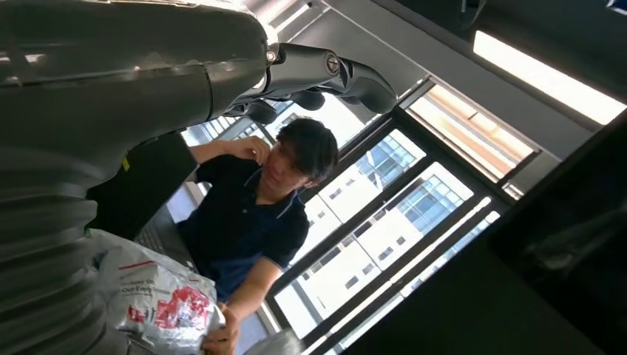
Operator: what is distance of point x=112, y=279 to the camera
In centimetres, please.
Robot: Around 47.1 cm.
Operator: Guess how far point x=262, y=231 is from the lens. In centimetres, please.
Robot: Depth: 98.3 cm.
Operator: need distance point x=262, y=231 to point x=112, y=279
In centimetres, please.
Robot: The distance is about 53.1 cm.
